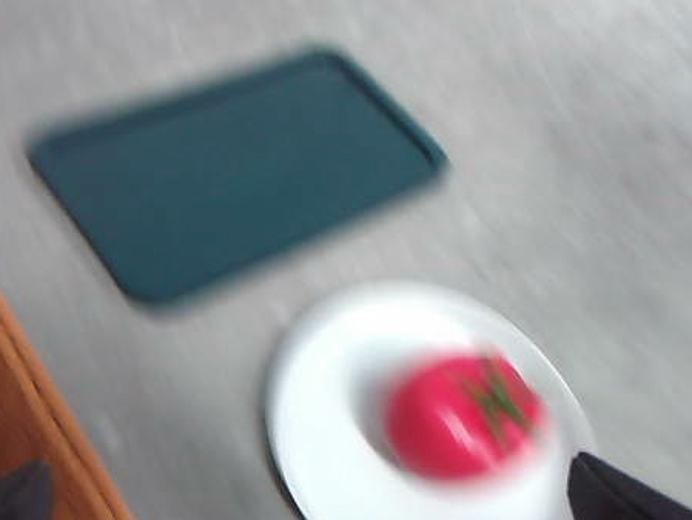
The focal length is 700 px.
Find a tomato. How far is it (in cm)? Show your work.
Pixel: (463, 414)
Edge pixels: (398, 454), (523, 381)
Size in the image = √((523 - 398)² + (454 - 381)²) = 145 px
Physical size ≈ 7.7 cm
Depth = focal length · physical size / size in the image = 700 · 7.7 / 145 = 37.2 cm
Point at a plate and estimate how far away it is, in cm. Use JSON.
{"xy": [333, 445], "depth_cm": 39.1}
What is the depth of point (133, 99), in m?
0.510
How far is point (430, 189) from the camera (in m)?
0.524
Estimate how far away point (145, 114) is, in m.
0.501
